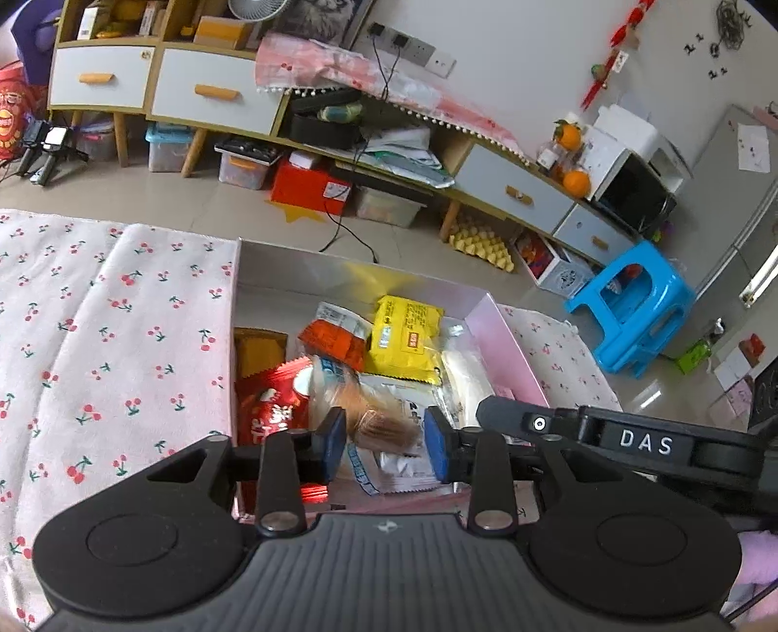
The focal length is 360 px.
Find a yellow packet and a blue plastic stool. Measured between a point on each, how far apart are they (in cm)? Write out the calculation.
Yellow packet: pixel (406, 341), depth ~ 27.7 cm
Blue plastic stool: pixel (636, 311), depth ~ 107.3 cm
Gap across the image ~ 89.0 cm
Depth gap = 107.3 - 27.7 = 79.6 cm
Straight-line distance = sqrt(gap across the image**2 + depth gap**2) = sqrt(89.0**2 + 79.6**2) = 119.4 cm
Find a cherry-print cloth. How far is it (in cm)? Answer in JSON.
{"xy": [107, 341], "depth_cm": 19.3}
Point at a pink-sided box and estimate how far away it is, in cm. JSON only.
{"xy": [505, 336], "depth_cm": 33.5}
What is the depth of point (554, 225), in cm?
119.3
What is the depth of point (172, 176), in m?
0.873
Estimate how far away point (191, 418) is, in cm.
19.2
